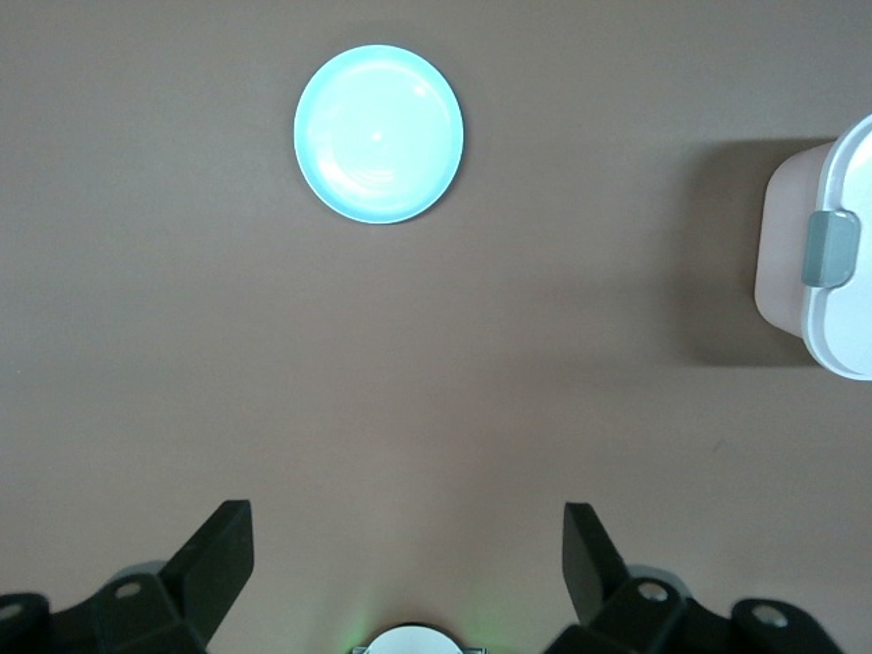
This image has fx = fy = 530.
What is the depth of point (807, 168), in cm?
49.6
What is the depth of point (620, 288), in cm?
61.3
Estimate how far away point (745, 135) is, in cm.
57.3
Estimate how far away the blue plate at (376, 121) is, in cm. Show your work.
True size ≈ 18.3 cm
Edges: (378, 45), (378, 222)
Apparent size = 222 - 45 = 177 px
Distance from the camera = focal length * true size / apparent size = 530 * 18.3 / 177 = 54.8 cm
